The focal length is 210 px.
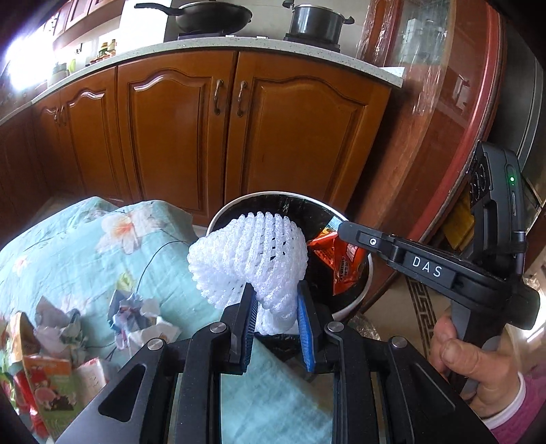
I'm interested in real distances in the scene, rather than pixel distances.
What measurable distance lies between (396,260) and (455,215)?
1.17 metres

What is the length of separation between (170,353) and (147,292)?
174 mm

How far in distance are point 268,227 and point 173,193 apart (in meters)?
0.75

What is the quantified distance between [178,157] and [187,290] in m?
0.60

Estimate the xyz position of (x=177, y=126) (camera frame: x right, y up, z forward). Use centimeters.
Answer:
(-31.9, 35.2, 57.0)

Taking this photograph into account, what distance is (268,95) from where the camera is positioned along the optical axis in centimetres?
49.9

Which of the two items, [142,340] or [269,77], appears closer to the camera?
[142,340]

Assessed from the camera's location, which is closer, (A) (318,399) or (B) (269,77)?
(A) (318,399)

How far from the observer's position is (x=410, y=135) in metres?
0.47

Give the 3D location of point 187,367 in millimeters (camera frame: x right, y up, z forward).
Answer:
(-29, -43, 54)

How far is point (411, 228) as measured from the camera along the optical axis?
0.56m

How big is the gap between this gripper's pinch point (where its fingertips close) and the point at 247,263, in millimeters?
25

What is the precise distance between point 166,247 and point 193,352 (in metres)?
0.23

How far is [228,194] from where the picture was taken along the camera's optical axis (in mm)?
755

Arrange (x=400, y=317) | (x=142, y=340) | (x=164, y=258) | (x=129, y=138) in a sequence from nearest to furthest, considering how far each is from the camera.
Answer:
(x=142, y=340), (x=164, y=258), (x=129, y=138), (x=400, y=317)

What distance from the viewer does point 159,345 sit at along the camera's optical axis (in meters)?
0.06

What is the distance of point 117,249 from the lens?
0.23 m

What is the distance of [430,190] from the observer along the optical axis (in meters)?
0.47

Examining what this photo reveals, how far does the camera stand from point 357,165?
24.46 inches

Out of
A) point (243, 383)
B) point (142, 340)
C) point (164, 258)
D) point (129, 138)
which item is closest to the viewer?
point (142, 340)

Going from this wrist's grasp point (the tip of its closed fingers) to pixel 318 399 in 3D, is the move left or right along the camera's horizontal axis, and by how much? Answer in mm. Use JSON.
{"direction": "right", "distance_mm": 43}

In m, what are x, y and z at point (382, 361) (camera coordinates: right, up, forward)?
(0.040, -0.047, 0.061)

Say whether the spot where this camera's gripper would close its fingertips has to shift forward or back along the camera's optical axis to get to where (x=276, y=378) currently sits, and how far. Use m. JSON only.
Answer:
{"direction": "forward", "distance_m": 0.037}

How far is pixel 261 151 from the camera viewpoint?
0.63 metres

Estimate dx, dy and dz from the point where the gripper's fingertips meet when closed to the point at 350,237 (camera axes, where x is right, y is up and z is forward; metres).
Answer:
(0.064, 0.032, 0.042)

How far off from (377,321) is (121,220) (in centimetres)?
88.5

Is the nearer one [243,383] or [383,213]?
[243,383]
